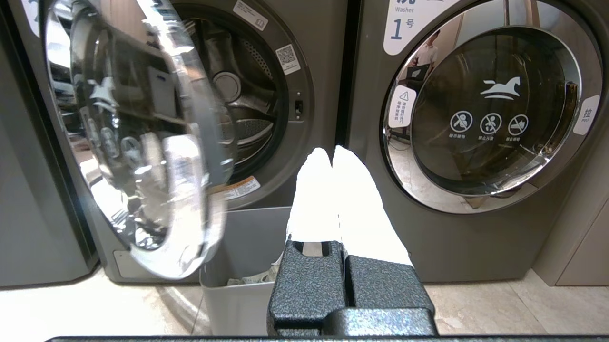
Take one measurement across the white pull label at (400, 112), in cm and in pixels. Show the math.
Physical span: about 9.5 cm
Opposite edges: (397, 127), (406, 87)
Span in pixels = sqrt((406 - 397)^2 + (127 - 87)^2) = 41 px
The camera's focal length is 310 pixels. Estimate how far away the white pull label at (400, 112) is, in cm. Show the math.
Distance = focal length * physical span / span in pixels = 310 * 9.5 / 41 = 71.8 cm
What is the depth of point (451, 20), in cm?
63.6
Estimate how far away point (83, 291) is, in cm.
92.7
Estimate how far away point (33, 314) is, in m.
0.853
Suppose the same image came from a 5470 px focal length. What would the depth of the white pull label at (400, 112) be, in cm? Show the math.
Distance = focal length * physical span / span in pixels = 5470 * 9.5 / 41 = 1267.4 cm
